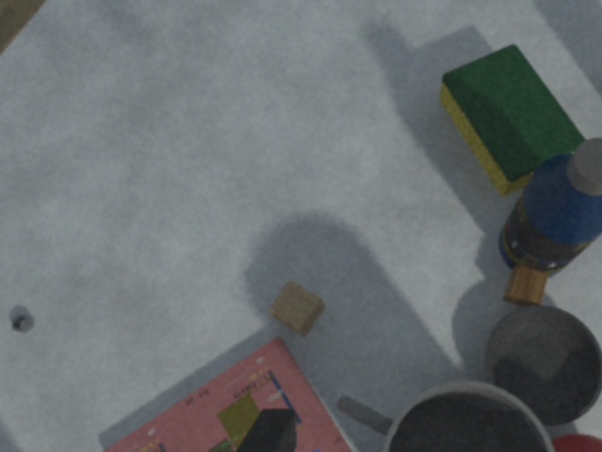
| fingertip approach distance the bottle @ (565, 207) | 168 mm |
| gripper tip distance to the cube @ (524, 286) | 253 mm |
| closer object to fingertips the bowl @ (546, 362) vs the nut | the bowl |
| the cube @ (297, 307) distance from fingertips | 231 mm |
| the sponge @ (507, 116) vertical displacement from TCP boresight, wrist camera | up 138 mm |
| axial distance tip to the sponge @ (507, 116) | 283 mm |
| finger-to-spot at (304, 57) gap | 412 mm |
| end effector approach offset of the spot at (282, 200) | 287 mm |
